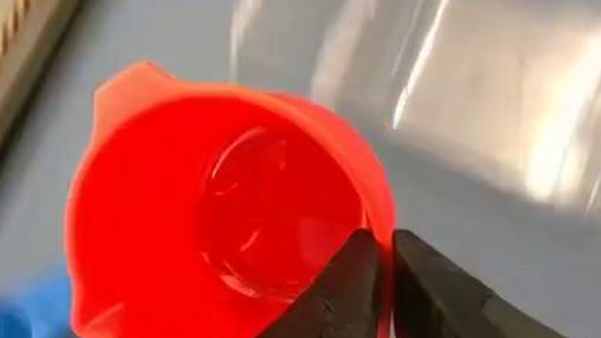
> Depth reading at the red cup located at x=215, y=224?
roughly 152 mm
> Tell me how far into the scene the spot at x=458, y=44 sits, measured from the camera.
roughly 331 mm
> What's the straight distance from the red cup located at x=215, y=224 over to the spot at x=248, y=248?
roughly 13 mm
